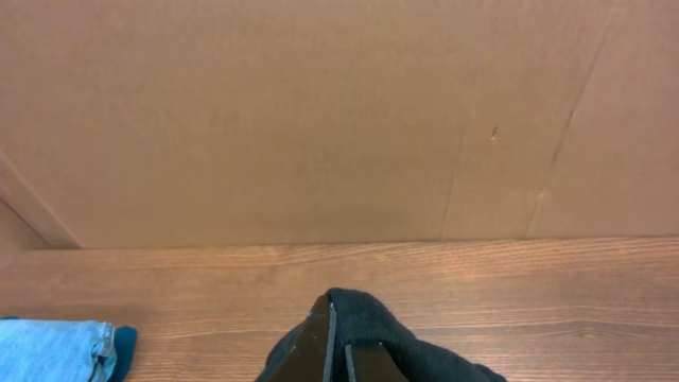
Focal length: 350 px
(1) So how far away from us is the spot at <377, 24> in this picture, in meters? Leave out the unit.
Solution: 0.38
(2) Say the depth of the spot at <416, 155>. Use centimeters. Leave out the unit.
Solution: 50
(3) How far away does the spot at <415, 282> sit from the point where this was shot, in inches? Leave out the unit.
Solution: 22
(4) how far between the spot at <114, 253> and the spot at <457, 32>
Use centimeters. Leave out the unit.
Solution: 67
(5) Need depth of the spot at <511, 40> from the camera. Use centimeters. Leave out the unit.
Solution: 40
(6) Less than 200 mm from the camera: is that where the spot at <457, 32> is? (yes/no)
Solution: No.
